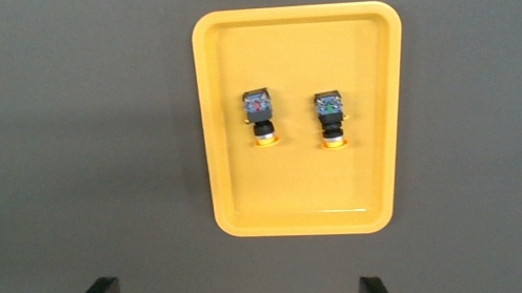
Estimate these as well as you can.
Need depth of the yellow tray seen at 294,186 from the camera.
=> Approximately 63 centimeters.
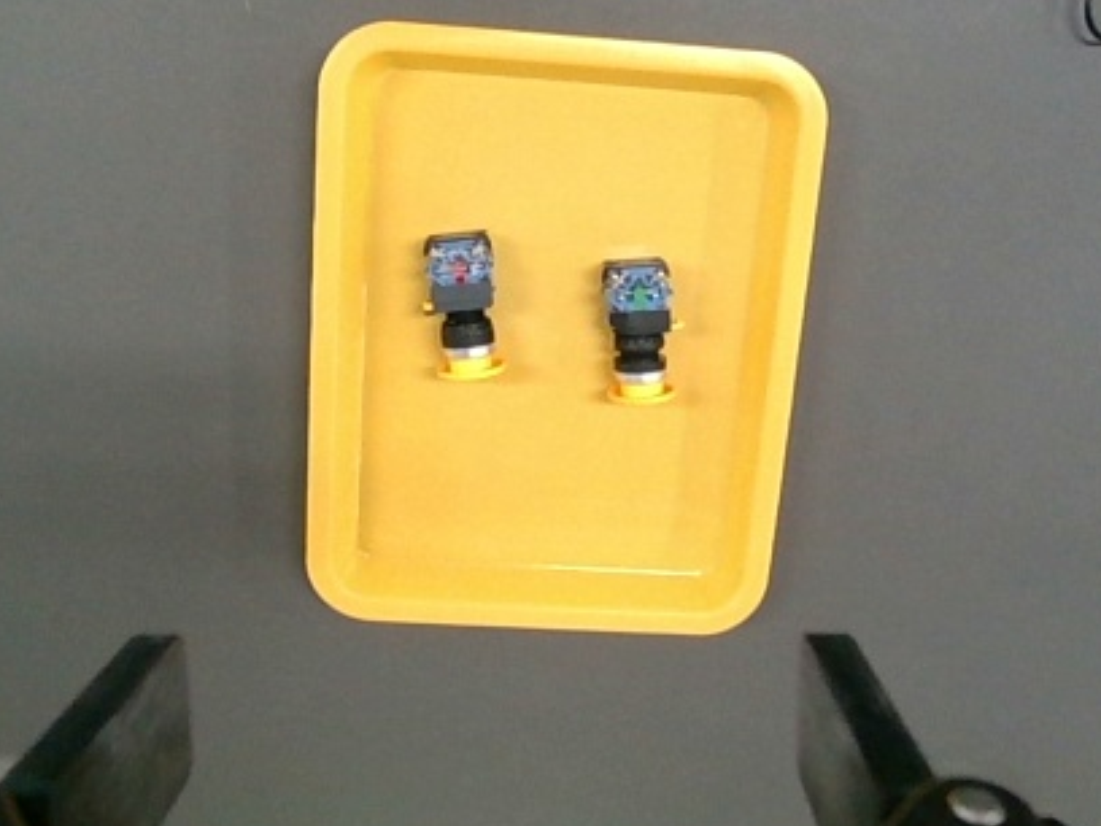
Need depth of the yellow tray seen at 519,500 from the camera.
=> Approximately 62 centimeters.
